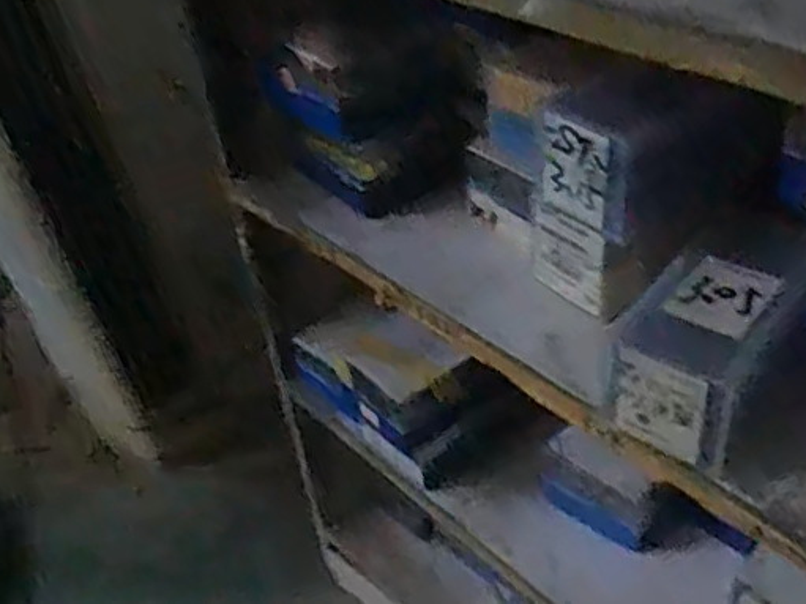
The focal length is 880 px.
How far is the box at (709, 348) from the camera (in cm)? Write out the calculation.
Edge pixels: (742, 264), (647, 444)
Real span ≈ 9.2 cm
Span in the image = √((742 - 647)² + (444 - 264)²) = 204 px
Distance from the camera = focal length · real span / span in the image = 880 · 9.2 / 204 = 39.7 cm
